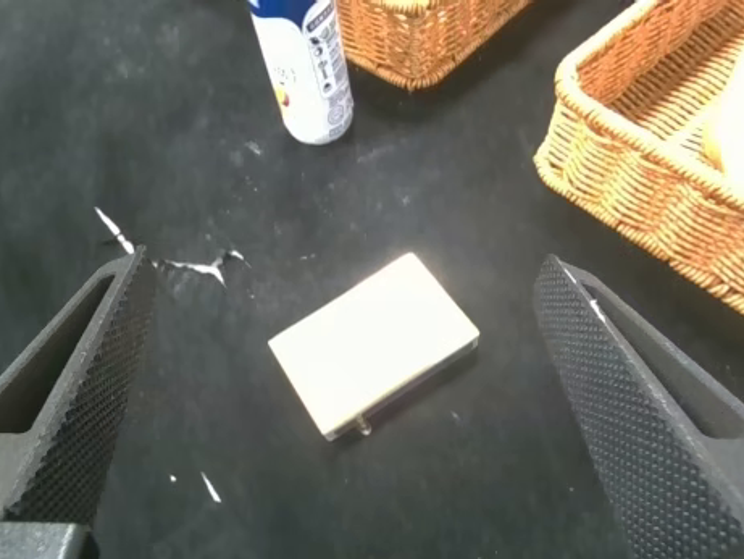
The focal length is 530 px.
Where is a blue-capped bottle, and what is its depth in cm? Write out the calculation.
Pixel: (305, 89)
Endpoints: (269, 75), (343, 61)
Size in the image = √((343 − 269)² + (75 − 61)²) = 75 px
True size ≈ 4.7 cm
Depth = focal length × true size / size in the image = 530 × 4.7 / 75 = 33.2 cm
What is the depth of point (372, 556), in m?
0.250
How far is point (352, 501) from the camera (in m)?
0.264
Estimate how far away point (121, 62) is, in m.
0.468
